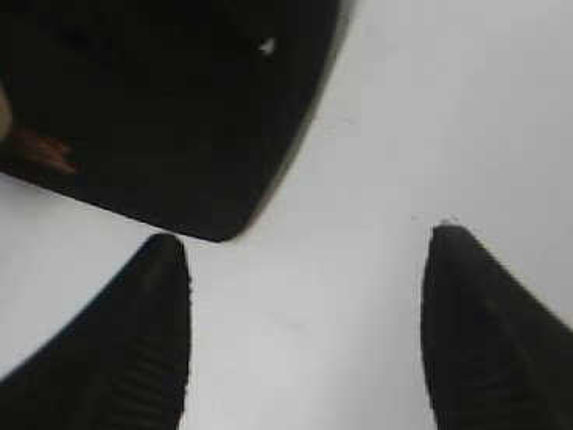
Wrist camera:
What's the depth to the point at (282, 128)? 0.358 m.
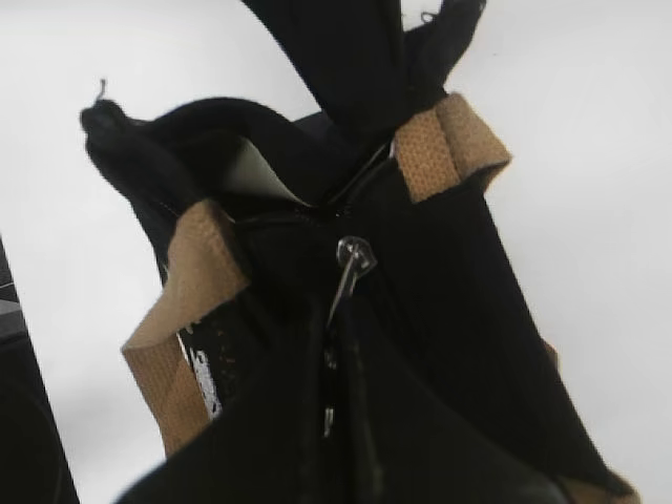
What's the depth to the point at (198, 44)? 0.370 m.
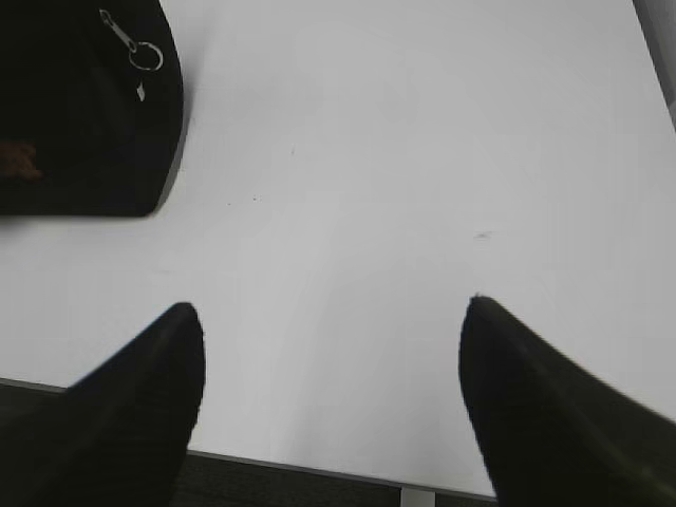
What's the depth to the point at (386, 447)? 0.307 m.
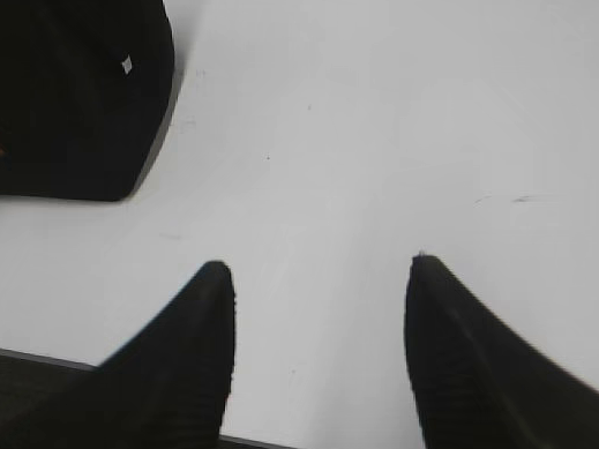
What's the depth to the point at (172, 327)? 0.092 m.
